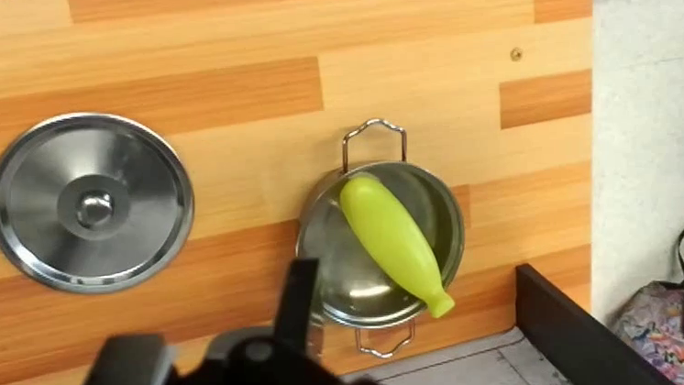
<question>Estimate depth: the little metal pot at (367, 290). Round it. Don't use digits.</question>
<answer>Forty-one centimetres</answer>
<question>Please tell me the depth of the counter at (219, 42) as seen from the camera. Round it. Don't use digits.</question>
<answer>Thirty-six centimetres</answer>
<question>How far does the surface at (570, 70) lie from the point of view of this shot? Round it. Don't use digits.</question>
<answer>Forty-one centimetres</answer>
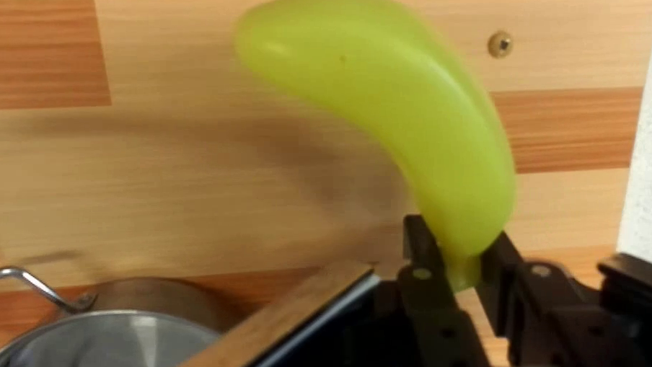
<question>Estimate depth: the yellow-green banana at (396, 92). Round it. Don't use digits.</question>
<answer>Twelve centimetres</answer>
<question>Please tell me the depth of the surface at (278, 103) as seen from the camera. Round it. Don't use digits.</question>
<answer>Seventeen centimetres</answer>
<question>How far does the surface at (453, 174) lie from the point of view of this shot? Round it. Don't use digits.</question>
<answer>Thirteen centimetres</answer>
